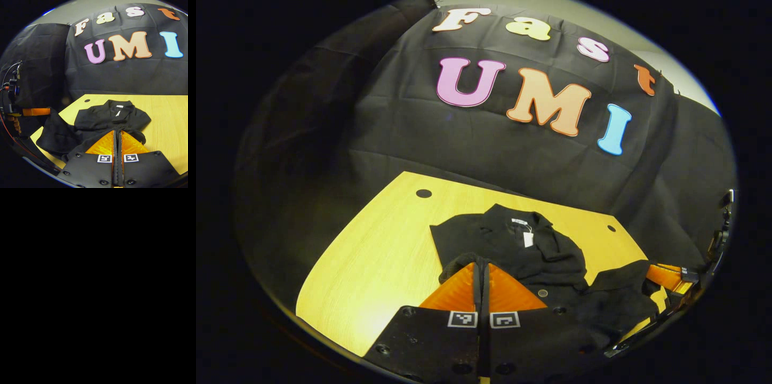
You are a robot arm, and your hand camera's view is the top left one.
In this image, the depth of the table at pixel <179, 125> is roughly two hundred twenty-two millimetres.
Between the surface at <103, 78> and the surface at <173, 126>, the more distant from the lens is the surface at <103, 78>.
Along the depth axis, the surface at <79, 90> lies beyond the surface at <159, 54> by seven hundred fifty-two millimetres.
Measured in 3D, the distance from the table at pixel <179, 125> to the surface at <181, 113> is one hundred eleven millimetres.
